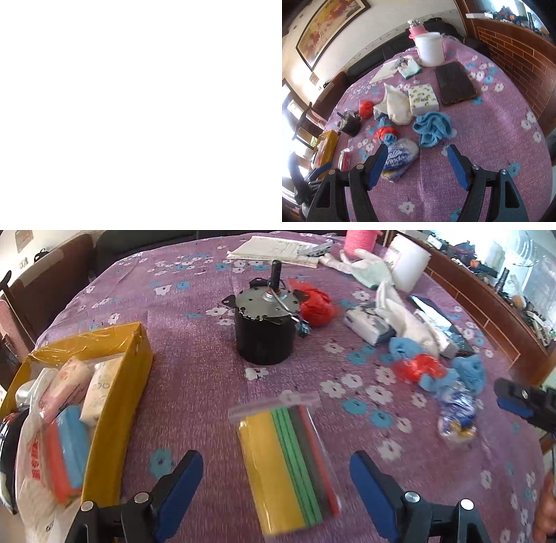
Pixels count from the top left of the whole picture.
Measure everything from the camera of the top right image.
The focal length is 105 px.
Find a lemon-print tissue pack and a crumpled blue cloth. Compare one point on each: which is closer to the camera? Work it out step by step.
Lemon-print tissue pack: at (422, 98), depth ≈ 20.4 cm
Crumpled blue cloth: at (432, 128), depth ≈ 15.6 cm
Compare the depths: 15.6 < 20.4
Closer: crumpled blue cloth
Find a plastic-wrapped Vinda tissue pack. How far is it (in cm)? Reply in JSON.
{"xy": [400, 157], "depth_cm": 15.4}
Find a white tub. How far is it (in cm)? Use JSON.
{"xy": [431, 49], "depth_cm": 26.3}
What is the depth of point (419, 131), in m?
0.15
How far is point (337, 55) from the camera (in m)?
1.29
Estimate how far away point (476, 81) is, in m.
0.20
